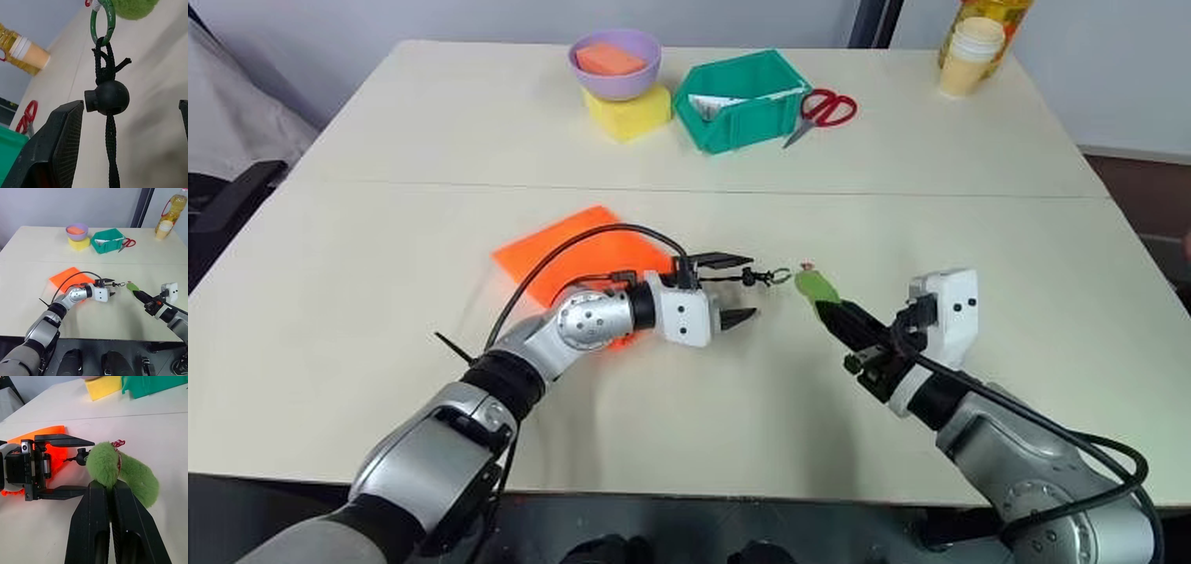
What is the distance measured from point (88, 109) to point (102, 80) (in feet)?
0.057

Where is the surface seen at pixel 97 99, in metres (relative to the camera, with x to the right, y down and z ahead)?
(0.002, 0.003, 0.097)

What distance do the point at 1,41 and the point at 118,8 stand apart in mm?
582

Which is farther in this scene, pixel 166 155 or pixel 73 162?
pixel 166 155

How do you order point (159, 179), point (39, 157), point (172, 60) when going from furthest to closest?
point (172, 60) → point (159, 179) → point (39, 157)

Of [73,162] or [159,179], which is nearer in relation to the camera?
[73,162]

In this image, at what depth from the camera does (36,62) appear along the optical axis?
0.619m

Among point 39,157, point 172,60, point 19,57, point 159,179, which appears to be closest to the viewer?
point 39,157

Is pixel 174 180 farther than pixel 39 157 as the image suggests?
Yes

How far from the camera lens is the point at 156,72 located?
0.521 feet

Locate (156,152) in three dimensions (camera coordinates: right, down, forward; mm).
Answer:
(39, 36, 117)

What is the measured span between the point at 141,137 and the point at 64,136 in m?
0.080

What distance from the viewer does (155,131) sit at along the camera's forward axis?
5.02 inches

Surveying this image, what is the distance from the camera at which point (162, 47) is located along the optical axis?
0.547ft

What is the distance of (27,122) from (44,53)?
251mm

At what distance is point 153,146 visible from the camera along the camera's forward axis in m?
0.123

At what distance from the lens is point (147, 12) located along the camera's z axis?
12.5 cm

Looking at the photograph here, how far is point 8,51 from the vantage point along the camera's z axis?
62.0cm

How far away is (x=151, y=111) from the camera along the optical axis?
0.464ft

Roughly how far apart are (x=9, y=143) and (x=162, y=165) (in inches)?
12.83

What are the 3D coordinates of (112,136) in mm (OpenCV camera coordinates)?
(9, 21, 95)

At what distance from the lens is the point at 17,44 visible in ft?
1.963
